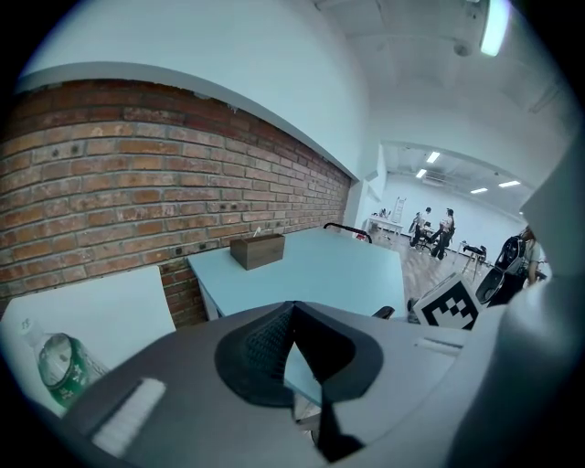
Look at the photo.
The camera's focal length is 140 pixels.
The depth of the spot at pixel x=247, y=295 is 0.380m.
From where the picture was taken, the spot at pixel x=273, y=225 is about 0.891m away.
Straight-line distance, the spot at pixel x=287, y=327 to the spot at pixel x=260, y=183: 0.732m.
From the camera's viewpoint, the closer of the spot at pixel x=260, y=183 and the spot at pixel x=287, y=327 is the spot at pixel x=287, y=327.
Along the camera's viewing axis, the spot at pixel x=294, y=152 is 0.842m out.
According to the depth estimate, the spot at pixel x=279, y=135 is 0.703m from the camera.
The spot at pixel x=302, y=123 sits 0.631m from the camera.
